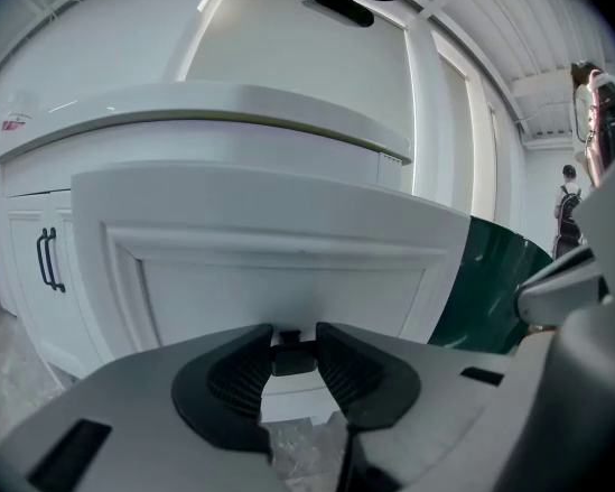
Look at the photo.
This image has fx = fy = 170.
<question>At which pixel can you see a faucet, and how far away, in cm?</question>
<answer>No faucet in this image</answer>
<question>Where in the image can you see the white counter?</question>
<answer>(x=206, y=117)</answer>
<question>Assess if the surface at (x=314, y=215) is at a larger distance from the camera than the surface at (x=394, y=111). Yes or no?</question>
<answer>No</answer>
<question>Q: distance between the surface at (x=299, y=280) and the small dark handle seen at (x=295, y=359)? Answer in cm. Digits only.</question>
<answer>4.9</answer>
